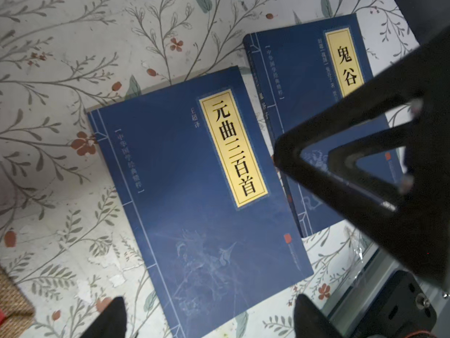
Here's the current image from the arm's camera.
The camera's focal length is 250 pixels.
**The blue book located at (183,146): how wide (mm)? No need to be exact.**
Approx. 130 millimetres

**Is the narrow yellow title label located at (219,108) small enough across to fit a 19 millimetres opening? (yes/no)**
No

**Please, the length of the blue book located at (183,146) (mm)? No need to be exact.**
Approx. 184 millimetres

